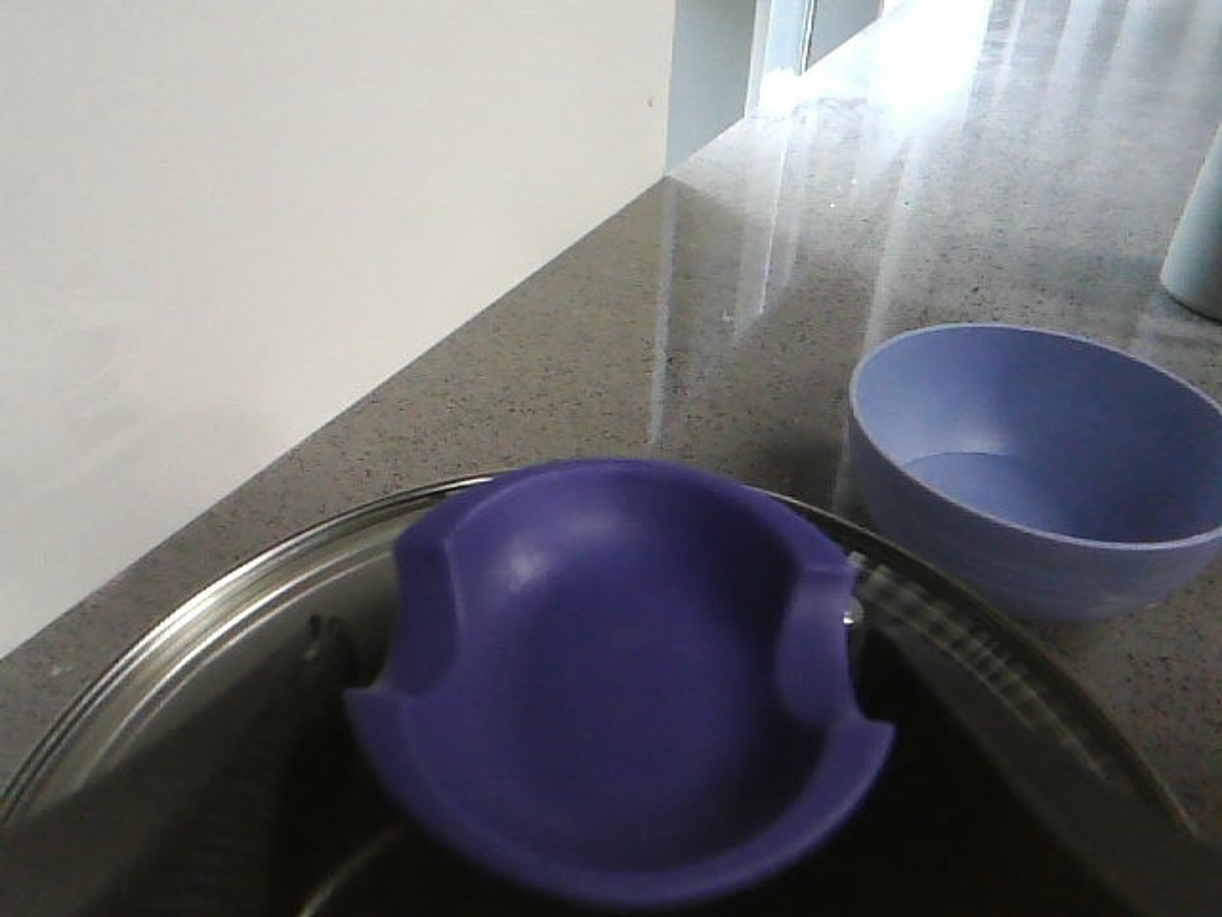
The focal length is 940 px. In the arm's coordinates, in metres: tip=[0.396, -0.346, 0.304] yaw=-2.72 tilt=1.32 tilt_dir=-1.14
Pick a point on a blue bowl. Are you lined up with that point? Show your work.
Blue bowl: pixel (1041, 463)
Going straight down, the gripper lands at: (609, 688)
Gap right in the image ≈ 0.197 m
Gap up in the image ≈ 0.267 m
Image right, in the arm's axes = (cos(yaw), sin(yaw)) = (cos(-2.72), sin(-2.72)) = (-0.912, -0.409)
Image up, in the arm's axes = (-sin(yaw), cos(yaw)) = (0.409, -0.912)
Move = gap right · image right + gap up · image up = 0.197 · (-0.912, -0.409) + 0.267 · (0.409, -0.912) = (-0.070, -0.324) m
Goal = tip + move = (0.396, -0.346) + (-0.070, -0.324) = (0.326, -0.670) m
Length of the move = √((-0.070)² + (-0.324)²) = 0.331 m
Lined up (within 0.02 m)? 0.331 ≥ 0.02, so no
